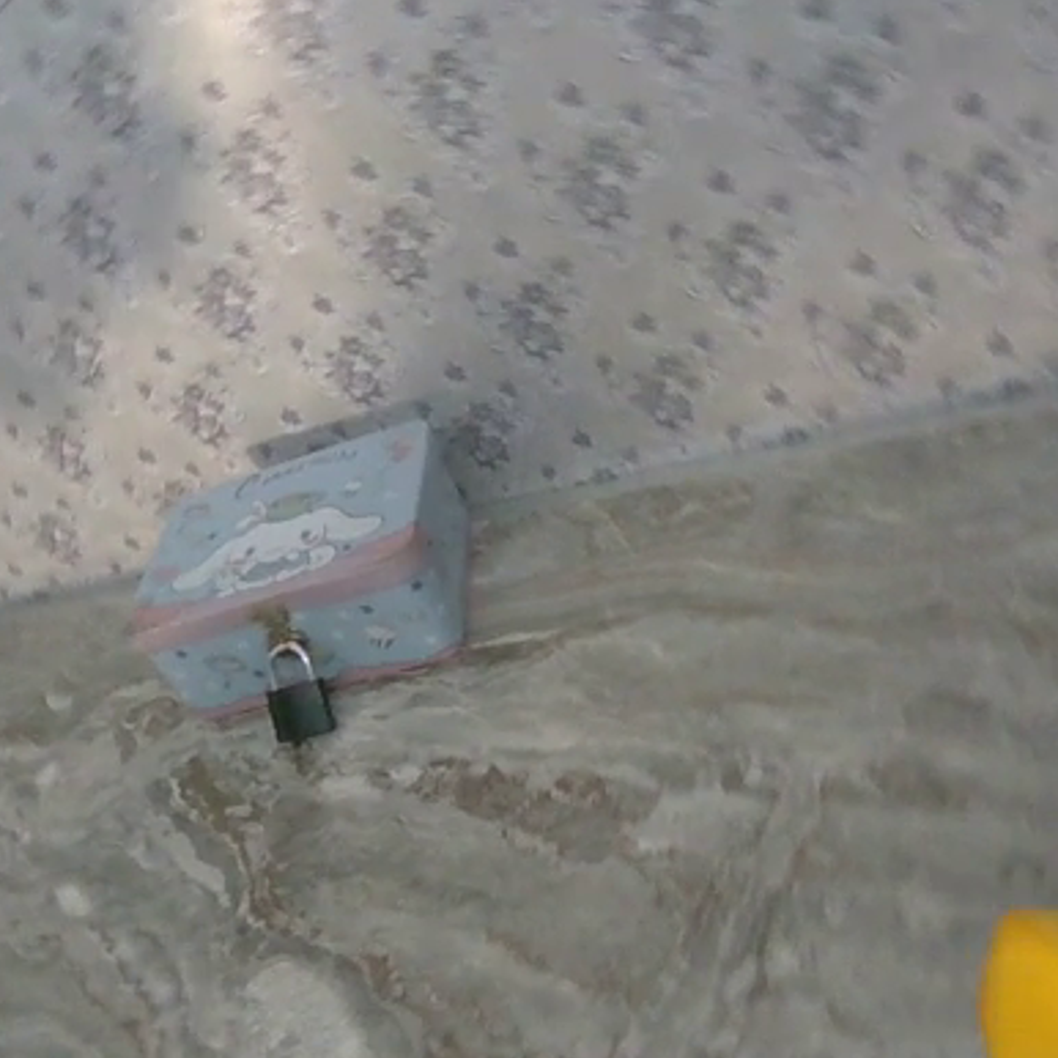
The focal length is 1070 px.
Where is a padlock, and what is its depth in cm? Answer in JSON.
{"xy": [300, 714], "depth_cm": 55.8}
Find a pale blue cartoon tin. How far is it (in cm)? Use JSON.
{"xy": [338, 544], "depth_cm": 55.7}
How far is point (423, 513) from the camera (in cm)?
55.9
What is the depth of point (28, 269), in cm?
64.9
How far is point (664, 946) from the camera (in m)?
0.40
